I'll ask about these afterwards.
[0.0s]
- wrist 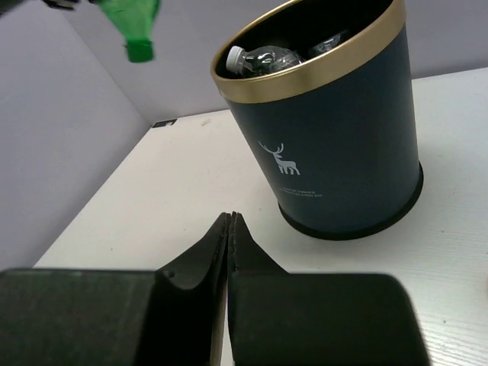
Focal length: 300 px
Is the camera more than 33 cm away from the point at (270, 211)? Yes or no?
Yes.
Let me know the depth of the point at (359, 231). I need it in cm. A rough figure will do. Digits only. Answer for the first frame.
41
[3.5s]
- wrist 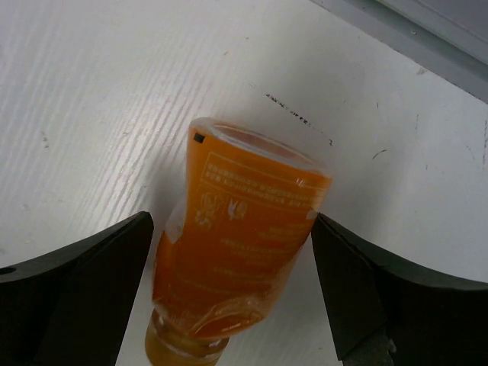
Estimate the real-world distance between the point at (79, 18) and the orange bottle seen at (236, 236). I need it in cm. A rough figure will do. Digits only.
13
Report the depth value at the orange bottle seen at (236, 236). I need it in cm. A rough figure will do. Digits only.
10
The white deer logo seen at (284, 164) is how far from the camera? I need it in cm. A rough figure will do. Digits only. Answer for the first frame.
36
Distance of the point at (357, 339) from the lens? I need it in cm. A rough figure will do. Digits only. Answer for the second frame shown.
9
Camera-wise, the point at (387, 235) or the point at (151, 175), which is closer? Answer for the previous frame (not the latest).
point at (387, 235)
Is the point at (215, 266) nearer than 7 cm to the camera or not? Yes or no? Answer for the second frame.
No.
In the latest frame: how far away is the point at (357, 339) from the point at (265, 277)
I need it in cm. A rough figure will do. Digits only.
4
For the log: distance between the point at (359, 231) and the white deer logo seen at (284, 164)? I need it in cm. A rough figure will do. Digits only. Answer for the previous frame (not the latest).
15
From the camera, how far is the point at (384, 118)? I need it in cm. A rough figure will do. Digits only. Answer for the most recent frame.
16
